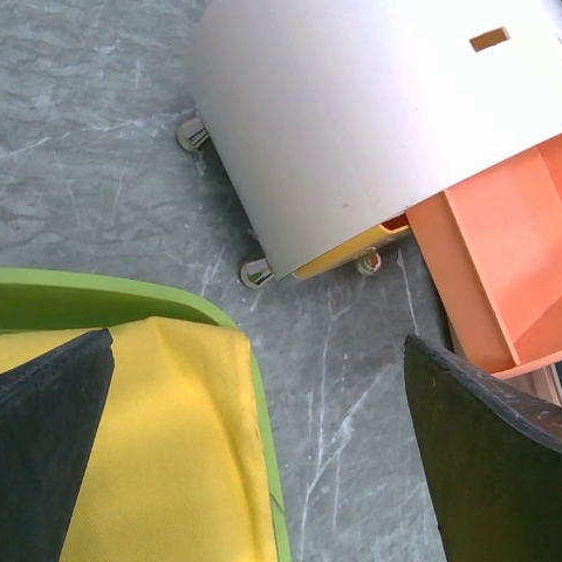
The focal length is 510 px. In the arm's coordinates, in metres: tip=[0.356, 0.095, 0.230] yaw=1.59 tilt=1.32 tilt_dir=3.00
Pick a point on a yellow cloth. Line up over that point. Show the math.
Yellow cloth: at (176, 497)
Going straight down, the gripper lands at: (122, 403)
Error right in the picture ≈ 0.032 m
Error up in the picture ≈ -0.045 m
Picture right, in the arm's axes = (cos(yaw), sin(yaw)) = (cos(1.59), sin(1.59)) = (-0.019, 1.000)
Picture up, in the arm's axes = (-sin(yaw), cos(yaw)) = (-1.000, -0.019)
Move = error right * picture right + error up * picture up = 0.032 * (-0.019, 1.000) + (-0.045) * (-1.000, -0.019) = (0.044, 0.033) m
Goal = tip + move = (0.356, 0.095) + (0.044, 0.033) = (0.400, 0.128) m
Length of the move = sqrt(0.044^2 + 0.033^2) = 0.055 m
Lined up already (within 0.02 m)? 0.055 >= 0.02, so no
